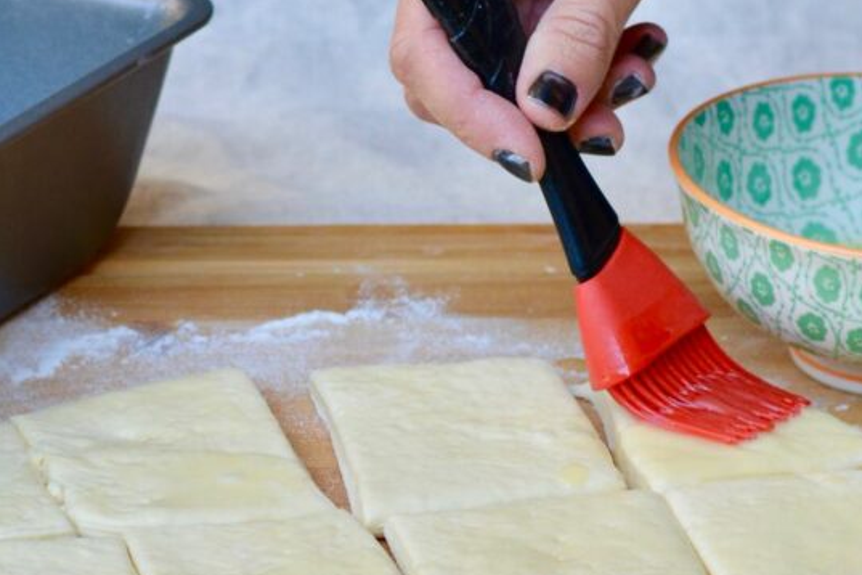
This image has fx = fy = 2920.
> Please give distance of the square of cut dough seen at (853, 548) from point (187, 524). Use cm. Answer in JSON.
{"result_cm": 15.6}
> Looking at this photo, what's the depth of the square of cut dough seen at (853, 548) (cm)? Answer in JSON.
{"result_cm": 68.3}
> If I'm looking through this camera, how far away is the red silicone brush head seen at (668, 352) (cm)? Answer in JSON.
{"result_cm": 73.5}
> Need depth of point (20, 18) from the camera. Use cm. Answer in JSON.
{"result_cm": 81.8}
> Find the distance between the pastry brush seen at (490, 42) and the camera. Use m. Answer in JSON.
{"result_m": 0.699}
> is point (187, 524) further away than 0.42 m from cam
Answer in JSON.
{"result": true}
